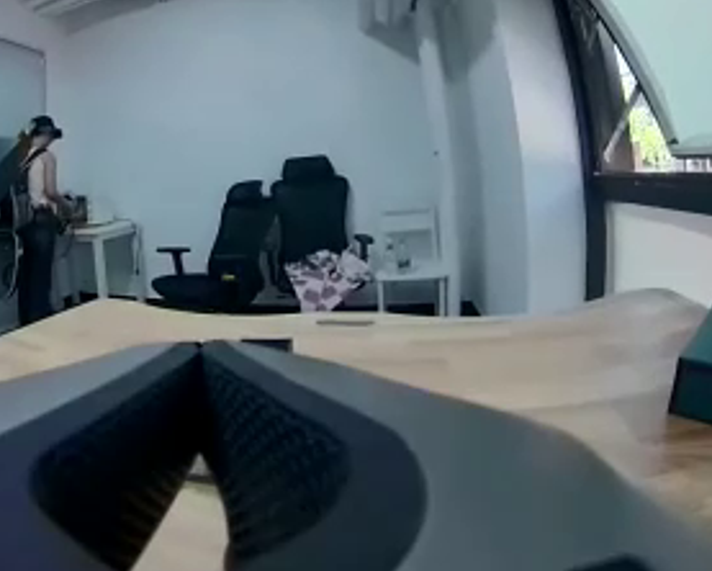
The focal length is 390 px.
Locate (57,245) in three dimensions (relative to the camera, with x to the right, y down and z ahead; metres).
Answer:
(-1.981, -0.150, 2.157)

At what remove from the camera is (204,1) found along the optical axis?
7.465 feet

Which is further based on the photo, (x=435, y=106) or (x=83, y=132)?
(x=83, y=132)

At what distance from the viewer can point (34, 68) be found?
2158 millimetres

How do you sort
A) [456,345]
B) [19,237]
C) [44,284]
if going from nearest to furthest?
[456,345] → [19,237] → [44,284]

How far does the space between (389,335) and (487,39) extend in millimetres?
1512

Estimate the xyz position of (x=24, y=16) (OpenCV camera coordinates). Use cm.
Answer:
(-265.7, -212.4, 188.5)

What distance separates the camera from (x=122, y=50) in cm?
236.3

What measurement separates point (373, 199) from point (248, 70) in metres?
1.283

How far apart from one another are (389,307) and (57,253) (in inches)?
92.81

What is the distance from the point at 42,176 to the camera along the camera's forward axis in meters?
1.807

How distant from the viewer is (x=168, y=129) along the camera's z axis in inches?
99.75

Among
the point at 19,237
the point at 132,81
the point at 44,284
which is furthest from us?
the point at 132,81

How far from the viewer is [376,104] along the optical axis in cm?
249.1

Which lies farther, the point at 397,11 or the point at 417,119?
the point at 417,119

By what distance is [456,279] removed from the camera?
2.350 m

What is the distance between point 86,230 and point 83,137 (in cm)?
99.8

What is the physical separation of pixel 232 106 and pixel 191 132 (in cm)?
37.9

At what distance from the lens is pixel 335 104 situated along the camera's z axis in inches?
97.95

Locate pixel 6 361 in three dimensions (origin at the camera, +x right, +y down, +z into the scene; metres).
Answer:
(-0.625, 0.199, 0.569)

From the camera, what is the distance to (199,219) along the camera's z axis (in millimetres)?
2721

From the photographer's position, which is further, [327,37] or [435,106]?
[327,37]

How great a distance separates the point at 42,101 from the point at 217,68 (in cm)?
169.2
